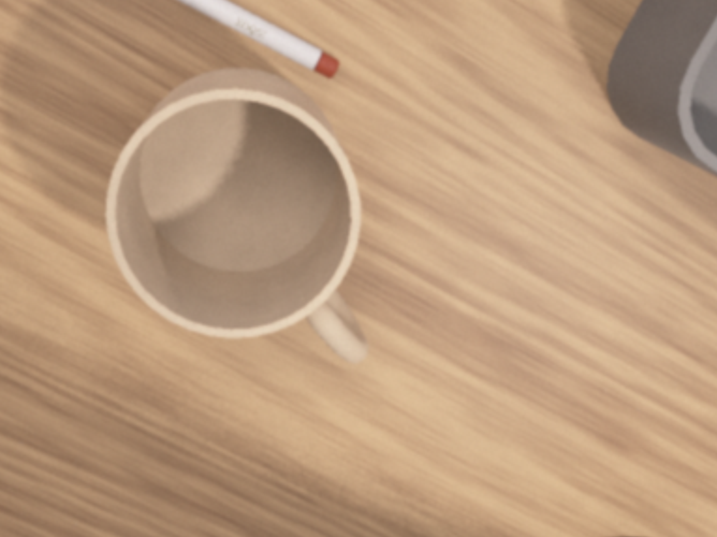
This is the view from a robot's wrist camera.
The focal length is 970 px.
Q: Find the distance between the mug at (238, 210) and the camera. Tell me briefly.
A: Around 400 mm.
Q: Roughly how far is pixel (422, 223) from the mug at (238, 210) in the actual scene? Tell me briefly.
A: Somewhere around 77 mm.
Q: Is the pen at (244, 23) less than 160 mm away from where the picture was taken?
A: no
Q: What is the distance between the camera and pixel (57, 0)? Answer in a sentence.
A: It's 374 mm away.
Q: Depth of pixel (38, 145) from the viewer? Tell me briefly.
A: About 389 mm from the camera.
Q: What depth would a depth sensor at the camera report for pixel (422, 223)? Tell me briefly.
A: Roughly 414 mm from the viewpoint.
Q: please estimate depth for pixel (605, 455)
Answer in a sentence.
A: The depth is 454 mm.
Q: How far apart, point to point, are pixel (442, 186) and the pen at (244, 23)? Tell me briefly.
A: ~104 mm
